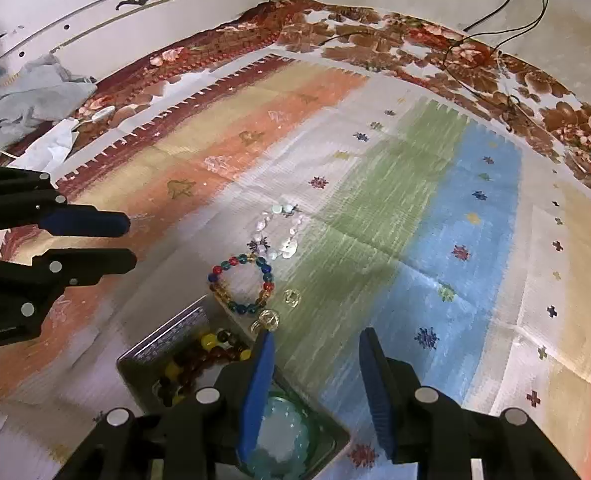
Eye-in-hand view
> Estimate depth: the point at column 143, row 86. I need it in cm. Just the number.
56.4
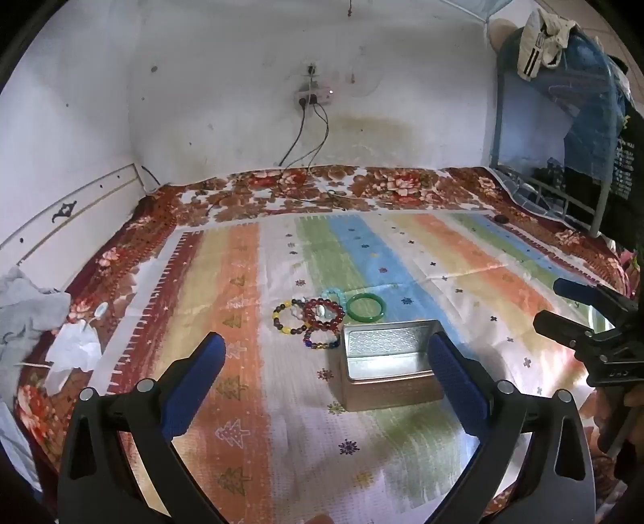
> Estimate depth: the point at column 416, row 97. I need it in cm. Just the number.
103.9
